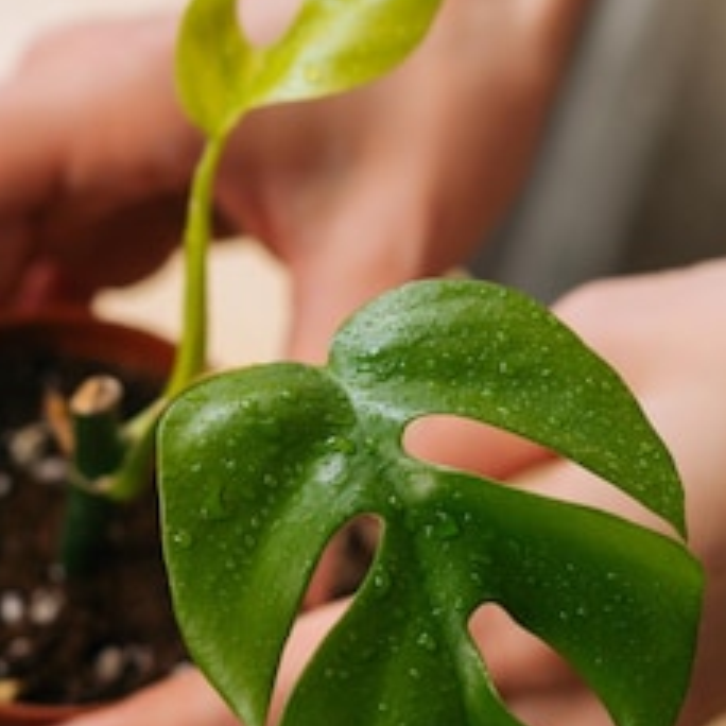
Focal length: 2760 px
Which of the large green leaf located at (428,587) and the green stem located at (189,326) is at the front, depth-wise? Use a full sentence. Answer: Between the green stem located at (189,326) and the large green leaf located at (428,587), the nearer to the camera turns out to be the large green leaf.
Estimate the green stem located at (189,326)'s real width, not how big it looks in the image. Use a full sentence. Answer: The green stem located at (189,326) is approximately 0.6 centimeters in width.
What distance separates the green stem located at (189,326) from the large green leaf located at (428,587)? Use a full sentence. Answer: The green stem located at (189,326) and the large green leaf located at (428,587) are 10.9 centimeters apart.
